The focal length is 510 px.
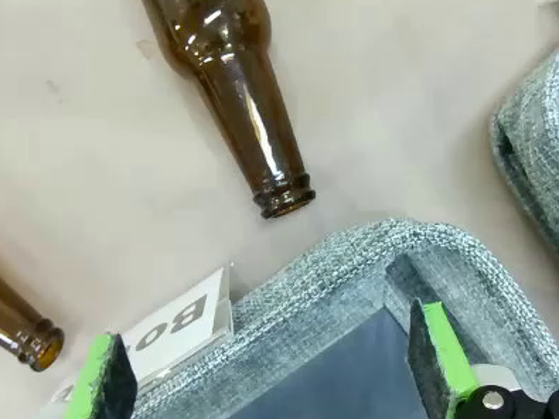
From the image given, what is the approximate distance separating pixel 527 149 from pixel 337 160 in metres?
0.10

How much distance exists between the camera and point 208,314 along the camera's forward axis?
0.646 ft

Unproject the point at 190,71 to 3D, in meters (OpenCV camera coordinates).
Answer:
(-0.041, -0.065, 0.232)

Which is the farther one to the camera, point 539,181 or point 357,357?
point 357,357

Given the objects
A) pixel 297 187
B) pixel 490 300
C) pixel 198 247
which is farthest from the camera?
pixel 198 247

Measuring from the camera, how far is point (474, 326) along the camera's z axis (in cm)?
19.0

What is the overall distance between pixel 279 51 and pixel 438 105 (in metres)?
0.09

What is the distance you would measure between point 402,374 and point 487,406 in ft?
0.50

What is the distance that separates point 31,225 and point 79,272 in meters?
0.04

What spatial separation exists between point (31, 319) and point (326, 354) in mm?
148

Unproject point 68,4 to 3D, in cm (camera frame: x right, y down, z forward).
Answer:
(-12.9, -12.6, 28.1)

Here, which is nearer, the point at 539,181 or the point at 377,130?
the point at 539,181

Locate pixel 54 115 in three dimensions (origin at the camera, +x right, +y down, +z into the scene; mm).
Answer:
(-130, -54, 275)

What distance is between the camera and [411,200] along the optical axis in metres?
0.25

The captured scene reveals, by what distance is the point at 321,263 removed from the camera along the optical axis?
0.19m

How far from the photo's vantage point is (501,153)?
0.776ft

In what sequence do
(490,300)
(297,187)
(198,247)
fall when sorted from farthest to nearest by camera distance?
(198,247) → (297,187) → (490,300)

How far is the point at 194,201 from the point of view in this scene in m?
0.26

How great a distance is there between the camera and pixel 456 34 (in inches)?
10.04

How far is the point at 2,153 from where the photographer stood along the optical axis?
0.28 m

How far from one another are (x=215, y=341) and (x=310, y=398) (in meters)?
0.09

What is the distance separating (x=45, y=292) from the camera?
267mm

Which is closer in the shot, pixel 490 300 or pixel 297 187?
pixel 490 300
